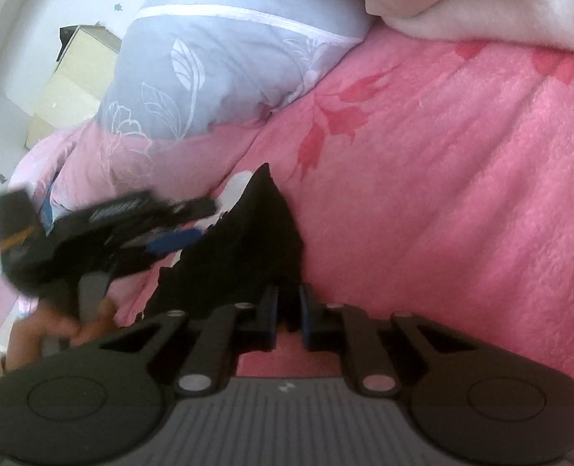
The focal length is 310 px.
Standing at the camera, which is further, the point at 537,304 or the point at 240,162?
the point at 240,162

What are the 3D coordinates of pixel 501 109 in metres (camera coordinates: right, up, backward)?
(0.112, 0.064, -0.126)

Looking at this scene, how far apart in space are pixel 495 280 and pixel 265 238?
0.154 metres

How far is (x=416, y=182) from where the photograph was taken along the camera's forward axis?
154 mm

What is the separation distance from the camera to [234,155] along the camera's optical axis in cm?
37.7

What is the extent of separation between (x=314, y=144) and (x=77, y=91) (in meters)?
2.293

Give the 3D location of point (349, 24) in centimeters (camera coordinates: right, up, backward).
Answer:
(6.1, 20.3, -25.3)

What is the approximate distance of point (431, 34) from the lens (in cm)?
19.1

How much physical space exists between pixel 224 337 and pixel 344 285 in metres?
0.094

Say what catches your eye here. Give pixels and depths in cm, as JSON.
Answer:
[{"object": "limp black garment", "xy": [256, 237], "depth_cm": 22.4}]

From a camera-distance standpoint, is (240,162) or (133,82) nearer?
(133,82)

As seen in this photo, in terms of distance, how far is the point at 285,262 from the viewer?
195mm

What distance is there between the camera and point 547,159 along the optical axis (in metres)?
0.093

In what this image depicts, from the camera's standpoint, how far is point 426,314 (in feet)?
0.359

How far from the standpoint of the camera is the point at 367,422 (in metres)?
0.047

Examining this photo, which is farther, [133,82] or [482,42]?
[133,82]

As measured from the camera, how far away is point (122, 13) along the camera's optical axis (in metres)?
1.725

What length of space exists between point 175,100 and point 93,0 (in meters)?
2.547
